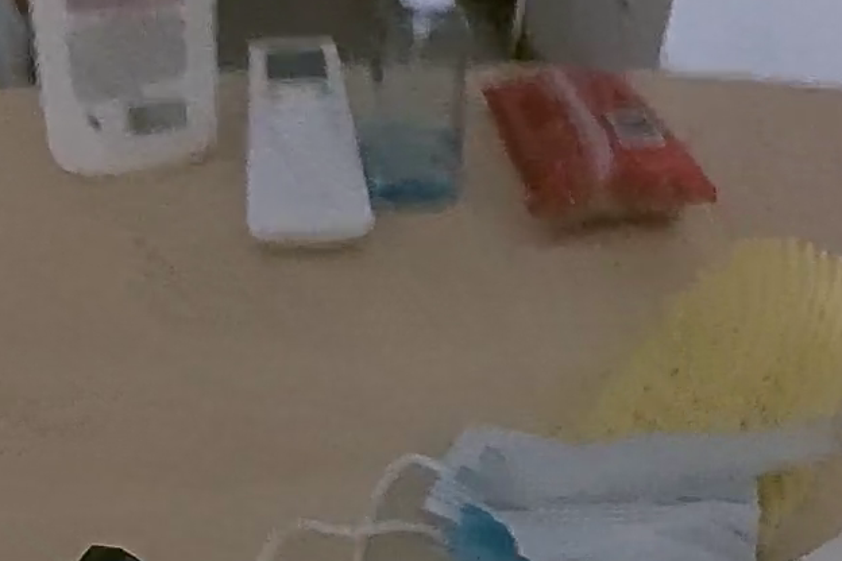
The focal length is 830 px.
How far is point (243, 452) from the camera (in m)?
0.24
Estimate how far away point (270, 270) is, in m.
0.31
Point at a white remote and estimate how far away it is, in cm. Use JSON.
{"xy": [308, 197], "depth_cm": 32.1}
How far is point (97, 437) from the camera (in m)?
0.23
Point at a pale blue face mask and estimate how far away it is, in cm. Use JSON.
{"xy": [638, 526], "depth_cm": 19.3}
